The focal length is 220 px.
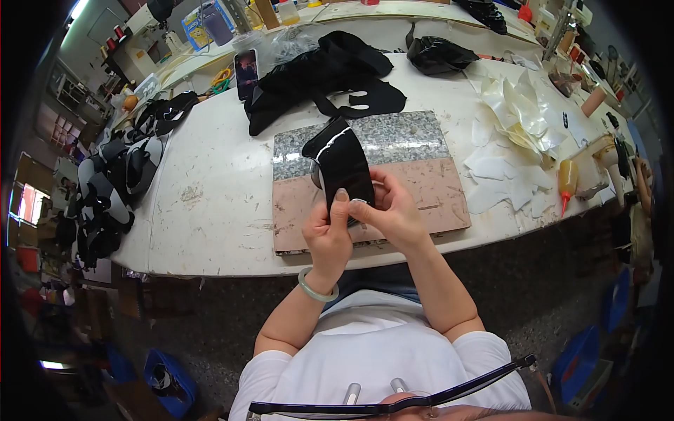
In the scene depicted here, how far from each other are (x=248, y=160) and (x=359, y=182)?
343 mm

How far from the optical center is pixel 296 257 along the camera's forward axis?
1.361ft

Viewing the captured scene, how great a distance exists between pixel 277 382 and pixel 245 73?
0.732m

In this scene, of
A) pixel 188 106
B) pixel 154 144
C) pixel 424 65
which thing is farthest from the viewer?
pixel 188 106

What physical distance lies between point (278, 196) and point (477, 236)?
0.413m

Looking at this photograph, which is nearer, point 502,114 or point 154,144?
point 502,114

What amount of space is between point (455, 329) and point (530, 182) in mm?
386

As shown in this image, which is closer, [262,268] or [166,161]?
[262,268]

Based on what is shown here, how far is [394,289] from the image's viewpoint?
44.5cm

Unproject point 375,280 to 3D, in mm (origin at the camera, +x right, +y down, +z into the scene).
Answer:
(90, 167, 494)

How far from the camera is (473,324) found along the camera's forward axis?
276 mm

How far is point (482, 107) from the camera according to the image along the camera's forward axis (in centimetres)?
44.3

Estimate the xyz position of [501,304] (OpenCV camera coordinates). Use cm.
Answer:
(92.9, 53.7, 88.2)

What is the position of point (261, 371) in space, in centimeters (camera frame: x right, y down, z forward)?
(-10.9, 23.0, 23.2)

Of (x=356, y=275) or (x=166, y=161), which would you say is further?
(x=166, y=161)

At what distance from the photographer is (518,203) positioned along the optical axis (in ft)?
1.191

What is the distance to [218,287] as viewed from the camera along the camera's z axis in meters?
1.147

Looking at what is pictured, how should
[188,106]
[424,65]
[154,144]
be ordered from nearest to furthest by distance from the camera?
[424,65] < [154,144] < [188,106]

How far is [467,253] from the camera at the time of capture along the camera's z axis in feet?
3.378

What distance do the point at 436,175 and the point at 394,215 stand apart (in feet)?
0.664

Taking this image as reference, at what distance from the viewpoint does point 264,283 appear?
1144mm

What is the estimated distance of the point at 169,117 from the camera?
62.5cm

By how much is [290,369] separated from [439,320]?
24.0 cm
